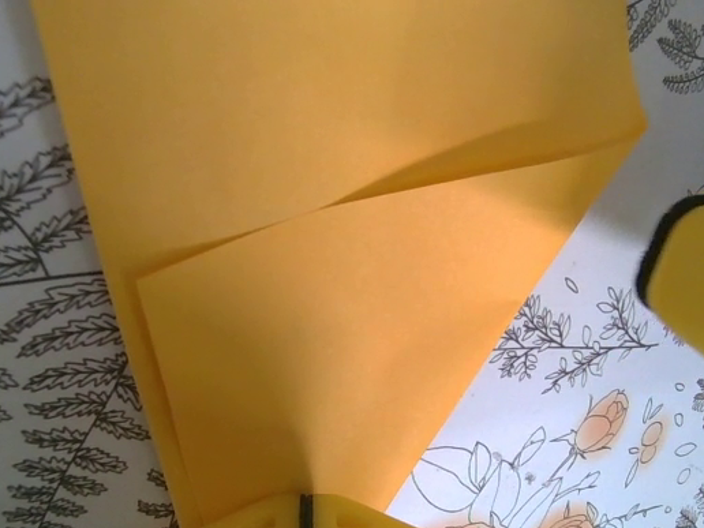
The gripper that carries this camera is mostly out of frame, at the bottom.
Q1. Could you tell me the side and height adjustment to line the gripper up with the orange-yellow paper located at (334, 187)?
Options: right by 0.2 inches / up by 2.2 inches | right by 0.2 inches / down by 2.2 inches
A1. right by 0.2 inches / up by 2.2 inches

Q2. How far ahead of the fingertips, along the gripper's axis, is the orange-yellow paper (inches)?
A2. 0.4 inches.

